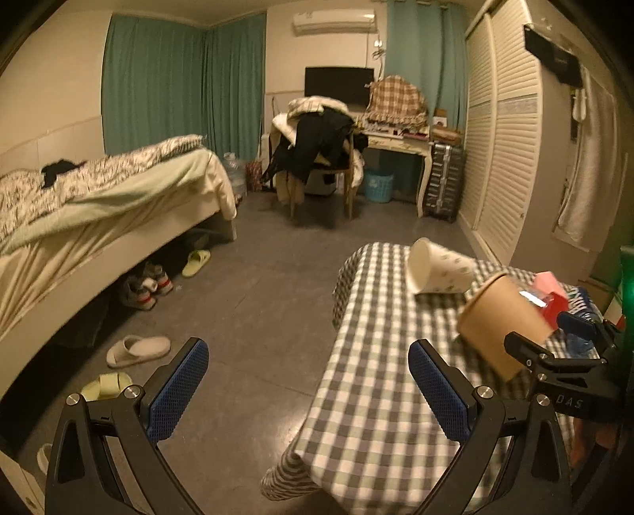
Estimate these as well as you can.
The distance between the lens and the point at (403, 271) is 1.1 ft.
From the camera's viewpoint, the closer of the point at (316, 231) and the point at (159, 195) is the point at (159, 195).
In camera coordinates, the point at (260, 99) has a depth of 7.6 ft.
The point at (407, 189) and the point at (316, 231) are 4.0 ft apart.
